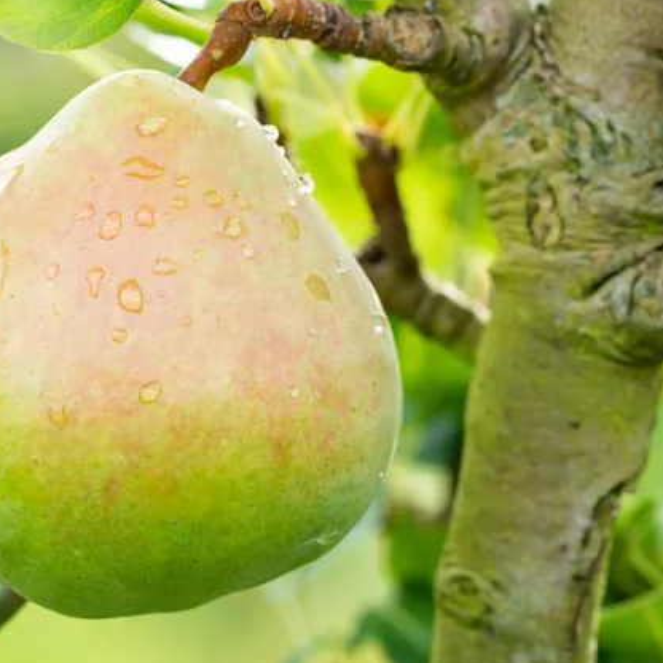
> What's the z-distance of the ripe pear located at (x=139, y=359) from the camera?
32.6 centimeters
